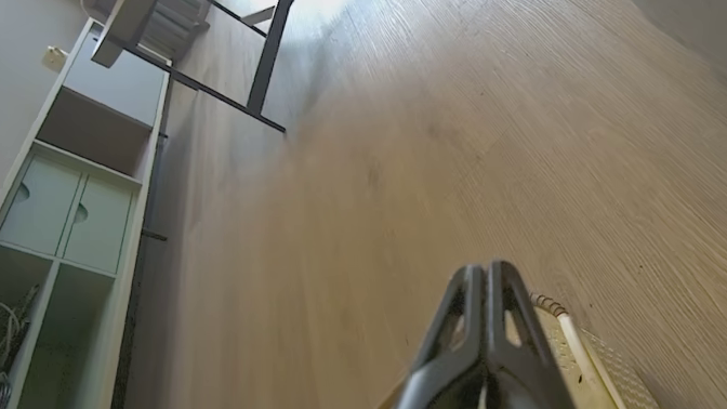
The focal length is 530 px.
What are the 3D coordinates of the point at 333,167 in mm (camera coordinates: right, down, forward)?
(-61, -82, 1234)

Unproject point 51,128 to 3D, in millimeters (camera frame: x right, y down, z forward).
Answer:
(-1090, -274, 2162)

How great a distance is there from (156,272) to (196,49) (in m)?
1.633

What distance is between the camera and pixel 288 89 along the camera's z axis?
1.695 m

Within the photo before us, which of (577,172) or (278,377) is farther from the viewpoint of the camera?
(278,377)

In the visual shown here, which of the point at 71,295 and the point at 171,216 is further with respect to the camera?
the point at 171,216

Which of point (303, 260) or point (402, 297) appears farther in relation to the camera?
point (303, 260)

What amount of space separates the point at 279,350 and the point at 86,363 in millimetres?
721

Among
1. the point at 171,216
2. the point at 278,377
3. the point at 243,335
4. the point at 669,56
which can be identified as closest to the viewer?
the point at 669,56

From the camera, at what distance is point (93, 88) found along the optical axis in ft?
7.200

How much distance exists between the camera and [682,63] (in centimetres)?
55.7

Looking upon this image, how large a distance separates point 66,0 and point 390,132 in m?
2.956

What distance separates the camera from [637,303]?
0.509 metres

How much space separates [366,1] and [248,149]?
617mm

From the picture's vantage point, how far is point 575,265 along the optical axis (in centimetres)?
59.2

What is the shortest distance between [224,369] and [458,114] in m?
0.820

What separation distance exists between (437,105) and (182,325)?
3.550 ft

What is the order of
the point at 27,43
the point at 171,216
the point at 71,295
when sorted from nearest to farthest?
1. the point at 71,295
2. the point at 171,216
3. the point at 27,43

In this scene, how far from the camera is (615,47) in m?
0.655

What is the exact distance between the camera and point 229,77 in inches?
92.76

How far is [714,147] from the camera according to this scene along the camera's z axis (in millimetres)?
492

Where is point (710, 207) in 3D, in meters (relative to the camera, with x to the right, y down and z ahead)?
(0.340, 0.004, 0.476)

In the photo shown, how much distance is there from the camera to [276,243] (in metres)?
1.333
